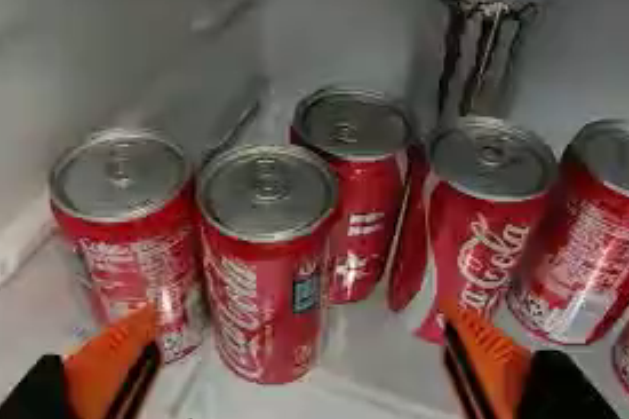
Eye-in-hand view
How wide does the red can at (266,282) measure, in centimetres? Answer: 4.6 centimetres.
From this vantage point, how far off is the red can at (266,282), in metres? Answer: 0.200 metres.
